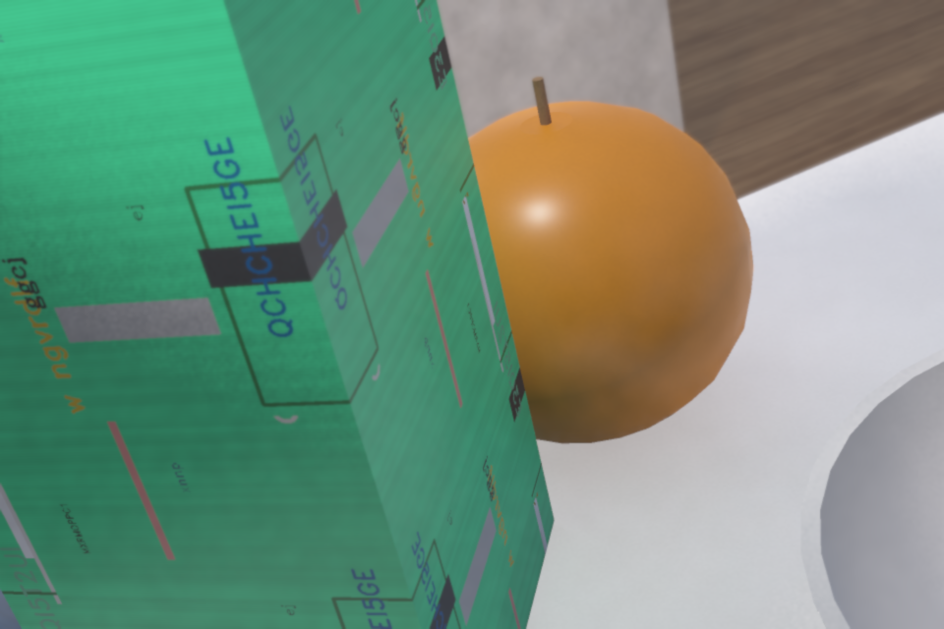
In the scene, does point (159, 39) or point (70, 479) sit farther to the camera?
point (70, 479)

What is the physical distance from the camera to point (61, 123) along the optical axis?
151mm

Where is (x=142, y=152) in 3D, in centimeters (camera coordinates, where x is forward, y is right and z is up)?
(15.0, -4.0, 2.0)

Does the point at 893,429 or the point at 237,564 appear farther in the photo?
the point at 893,429

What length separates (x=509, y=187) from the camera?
25.2cm

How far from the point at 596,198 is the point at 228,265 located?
4.21 inches

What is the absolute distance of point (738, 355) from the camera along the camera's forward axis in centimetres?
30.6

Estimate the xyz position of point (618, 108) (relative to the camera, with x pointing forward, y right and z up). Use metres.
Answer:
(0.270, 0.032, 0.045)

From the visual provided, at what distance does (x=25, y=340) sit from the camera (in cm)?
17.2

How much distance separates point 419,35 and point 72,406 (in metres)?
0.079

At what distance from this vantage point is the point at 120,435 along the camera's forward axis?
178 mm

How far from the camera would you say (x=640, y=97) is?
1798 millimetres

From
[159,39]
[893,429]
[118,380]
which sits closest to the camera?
[159,39]

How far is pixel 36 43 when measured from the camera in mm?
145

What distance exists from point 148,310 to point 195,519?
0.037 m

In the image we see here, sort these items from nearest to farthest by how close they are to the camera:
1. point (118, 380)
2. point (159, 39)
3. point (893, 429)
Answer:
point (159, 39) < point (118, 380) < point (893, 429)

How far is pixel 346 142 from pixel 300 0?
0.068ft

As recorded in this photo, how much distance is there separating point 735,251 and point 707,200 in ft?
0.042

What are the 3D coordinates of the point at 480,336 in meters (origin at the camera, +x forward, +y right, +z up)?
(0.222, 0.002, -0.004)

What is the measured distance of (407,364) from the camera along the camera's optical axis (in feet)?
0.609

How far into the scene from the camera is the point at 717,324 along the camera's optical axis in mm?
257

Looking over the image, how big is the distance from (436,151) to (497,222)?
0.157ft
